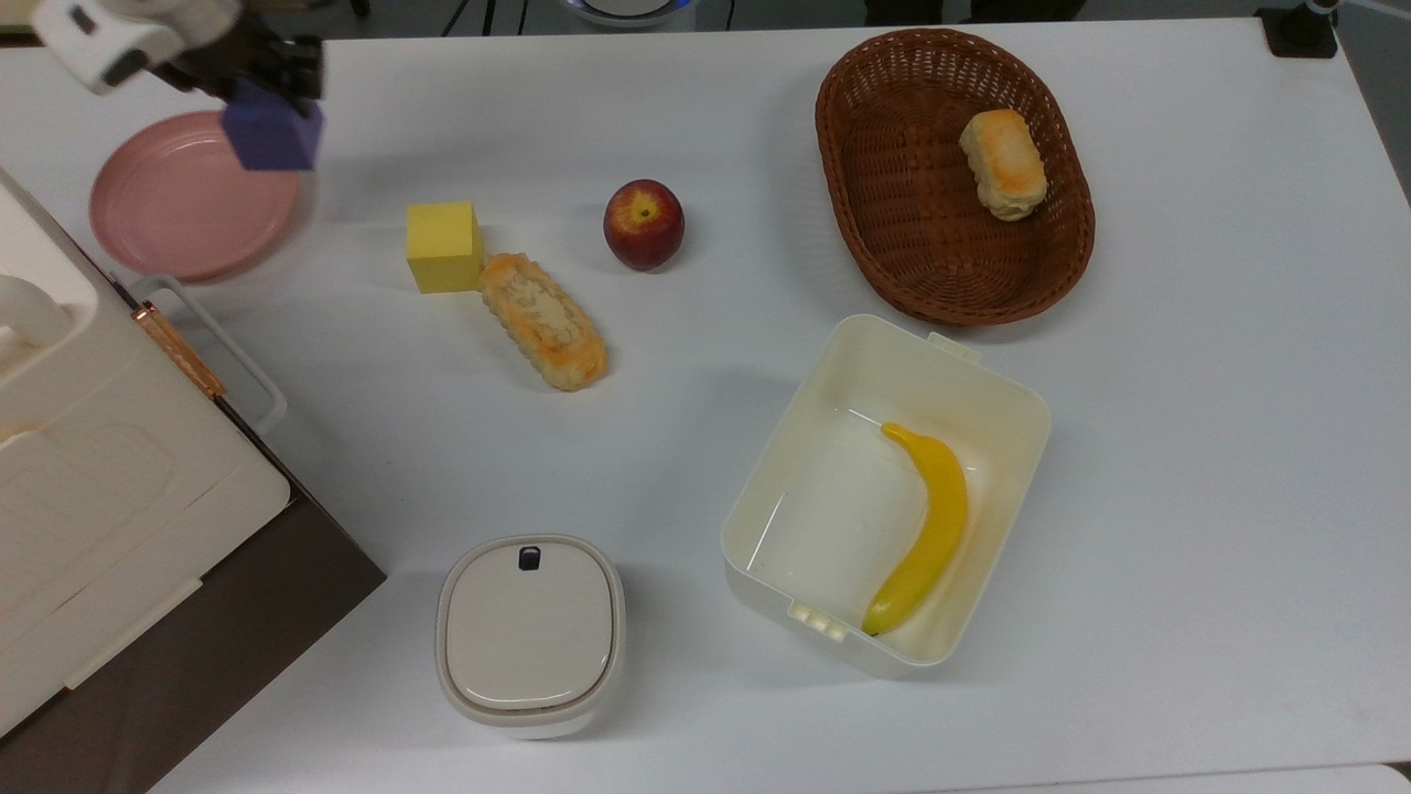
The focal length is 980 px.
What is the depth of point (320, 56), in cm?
76.2
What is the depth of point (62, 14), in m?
0.62
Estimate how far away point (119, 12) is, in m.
0.61
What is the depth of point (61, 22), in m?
0.62
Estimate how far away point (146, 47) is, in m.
0.63
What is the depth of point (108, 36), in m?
0.62
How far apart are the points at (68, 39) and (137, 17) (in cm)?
5.2
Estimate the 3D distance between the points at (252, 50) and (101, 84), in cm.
10.9
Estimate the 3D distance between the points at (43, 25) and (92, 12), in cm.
3.6
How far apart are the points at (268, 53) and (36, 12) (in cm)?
14.5
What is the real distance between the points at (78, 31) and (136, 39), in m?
0.04
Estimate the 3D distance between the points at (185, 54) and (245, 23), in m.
0.05
